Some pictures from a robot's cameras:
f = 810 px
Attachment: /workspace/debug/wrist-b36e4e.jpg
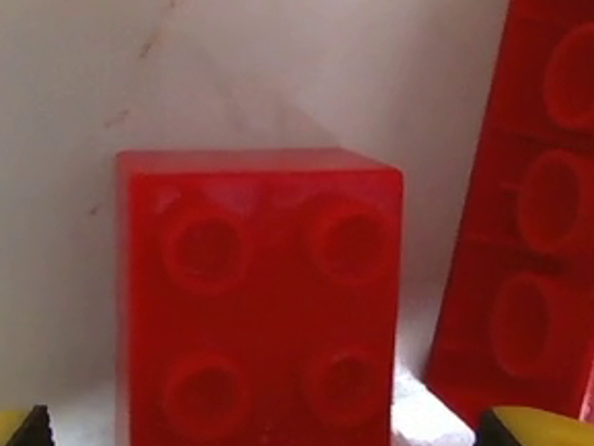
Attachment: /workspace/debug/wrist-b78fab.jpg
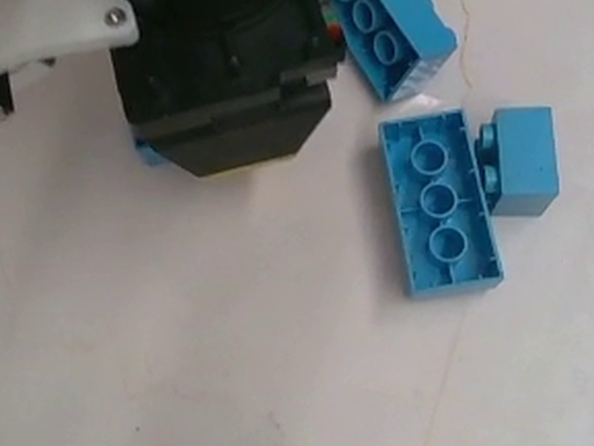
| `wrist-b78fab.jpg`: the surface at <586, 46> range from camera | 32.3 centimeters. |
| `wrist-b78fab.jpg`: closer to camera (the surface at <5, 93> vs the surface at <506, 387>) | The surface at <5, 93>. |
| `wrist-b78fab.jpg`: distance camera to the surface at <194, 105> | 21.6 centimeters. |
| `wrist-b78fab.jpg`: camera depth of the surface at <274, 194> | 31.8 centimeters. |
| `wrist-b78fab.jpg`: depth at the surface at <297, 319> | 30.7 centimeters. |
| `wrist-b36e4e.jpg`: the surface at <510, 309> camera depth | 10.6 centimeters. |
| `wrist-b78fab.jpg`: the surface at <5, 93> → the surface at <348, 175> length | 13.9 centimeters. |
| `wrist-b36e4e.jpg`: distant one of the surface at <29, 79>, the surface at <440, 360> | The surface at <440, 360>. |
